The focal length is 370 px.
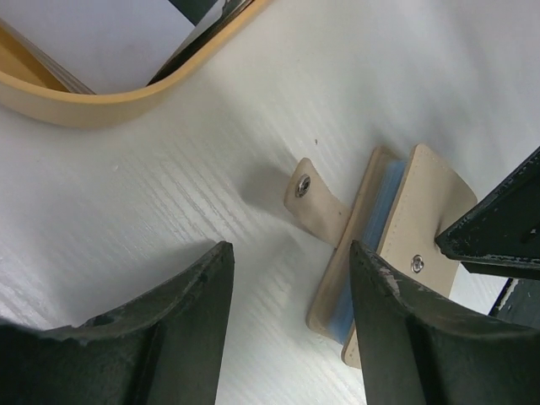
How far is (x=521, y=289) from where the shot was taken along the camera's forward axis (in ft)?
0.841

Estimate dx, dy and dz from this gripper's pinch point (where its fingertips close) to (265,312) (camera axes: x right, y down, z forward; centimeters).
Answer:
(-1.0, 2.9, 1.2)

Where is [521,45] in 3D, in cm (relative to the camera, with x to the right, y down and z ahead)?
(19.8, -12.4, 27.1)

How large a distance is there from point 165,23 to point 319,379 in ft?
0.530

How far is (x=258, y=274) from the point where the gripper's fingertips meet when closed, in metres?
0.021

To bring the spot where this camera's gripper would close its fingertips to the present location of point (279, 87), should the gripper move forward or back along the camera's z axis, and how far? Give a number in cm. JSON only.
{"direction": "forward", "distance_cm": 2.0}

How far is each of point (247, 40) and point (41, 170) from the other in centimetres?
9.7

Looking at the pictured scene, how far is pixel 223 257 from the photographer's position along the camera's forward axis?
12.6cm

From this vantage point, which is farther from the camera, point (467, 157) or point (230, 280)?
point (467, 157)

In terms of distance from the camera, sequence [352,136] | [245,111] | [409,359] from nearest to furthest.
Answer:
[409,359], [245,111], [352,136]

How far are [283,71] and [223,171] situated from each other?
0.057 m

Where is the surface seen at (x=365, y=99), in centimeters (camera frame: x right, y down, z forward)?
(5.2, -5.5, 19.3)

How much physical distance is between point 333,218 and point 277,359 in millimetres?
71

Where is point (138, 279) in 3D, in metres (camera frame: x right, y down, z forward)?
(-0.048, 0.029, 0.138)

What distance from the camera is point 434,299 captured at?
0.084 meters

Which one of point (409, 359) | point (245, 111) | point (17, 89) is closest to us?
point (409, 359)

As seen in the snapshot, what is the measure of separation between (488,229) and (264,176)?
0.102 metres

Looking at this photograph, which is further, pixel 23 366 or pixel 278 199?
pixel 278 199

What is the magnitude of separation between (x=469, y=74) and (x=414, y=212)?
0.441ft

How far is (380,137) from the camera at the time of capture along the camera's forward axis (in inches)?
7.77

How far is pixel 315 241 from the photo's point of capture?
0.175 meters

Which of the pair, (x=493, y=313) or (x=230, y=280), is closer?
(x=230, y=280)

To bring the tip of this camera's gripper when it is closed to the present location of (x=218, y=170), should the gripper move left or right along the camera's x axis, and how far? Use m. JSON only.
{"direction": "left", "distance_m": 0.030}

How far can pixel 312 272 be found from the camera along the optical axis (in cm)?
17.3

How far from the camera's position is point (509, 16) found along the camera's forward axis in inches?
10.43

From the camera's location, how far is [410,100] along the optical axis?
210 millimetres

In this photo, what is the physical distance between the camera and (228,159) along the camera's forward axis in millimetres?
156
